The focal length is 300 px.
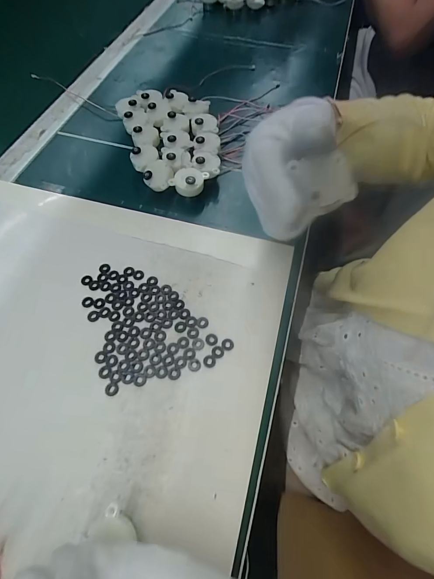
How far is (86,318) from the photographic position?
0.28 m

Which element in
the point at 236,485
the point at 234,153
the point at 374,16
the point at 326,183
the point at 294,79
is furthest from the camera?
the point at 374,16

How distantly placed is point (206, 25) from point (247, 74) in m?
0.16

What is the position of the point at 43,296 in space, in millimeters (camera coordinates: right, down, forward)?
(-164, 6, 287)

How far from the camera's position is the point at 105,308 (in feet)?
0.92

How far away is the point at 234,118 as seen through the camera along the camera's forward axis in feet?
1.30

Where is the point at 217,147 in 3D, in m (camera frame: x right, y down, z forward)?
(0.001, -0.164, 0.342)

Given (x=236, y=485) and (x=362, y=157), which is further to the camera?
(x=362, y=157)

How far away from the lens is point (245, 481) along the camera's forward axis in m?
0.22

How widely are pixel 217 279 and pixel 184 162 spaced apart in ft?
0.48

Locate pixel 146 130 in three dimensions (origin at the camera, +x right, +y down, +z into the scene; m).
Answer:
(-0.086, -0.194, 0.360)

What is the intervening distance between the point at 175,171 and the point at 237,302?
0.539ft

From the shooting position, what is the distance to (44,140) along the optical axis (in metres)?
0.38

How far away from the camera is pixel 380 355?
0.731 feet

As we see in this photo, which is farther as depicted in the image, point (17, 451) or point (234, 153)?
point (234, 153)

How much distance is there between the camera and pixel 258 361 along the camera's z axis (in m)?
0.26

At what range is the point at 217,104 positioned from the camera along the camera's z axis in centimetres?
42.0

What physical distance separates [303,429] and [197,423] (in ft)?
0.54

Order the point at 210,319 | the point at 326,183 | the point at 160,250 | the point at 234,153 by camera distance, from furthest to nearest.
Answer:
the point at 234,153 → the point at 160,250 → the point at 210,319 → the point at 326,183

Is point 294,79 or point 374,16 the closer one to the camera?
point 294,79

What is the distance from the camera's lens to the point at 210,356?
25.9 centimetres

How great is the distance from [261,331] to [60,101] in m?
0.43

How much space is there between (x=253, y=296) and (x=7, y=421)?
0.23 meters
